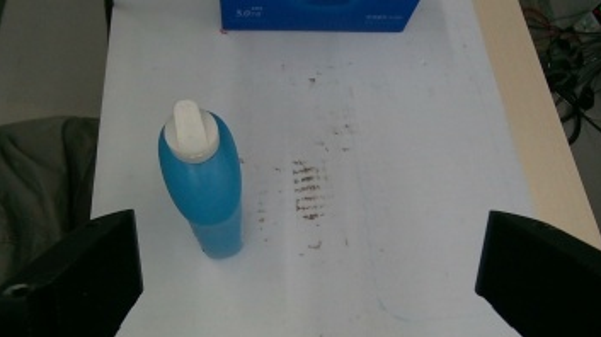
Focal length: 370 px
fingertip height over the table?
Roughly 28.4cm
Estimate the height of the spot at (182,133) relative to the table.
Roughly 19.1cm
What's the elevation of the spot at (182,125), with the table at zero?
Roughly 19.3cm
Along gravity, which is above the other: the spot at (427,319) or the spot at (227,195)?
The spot at (227,195)
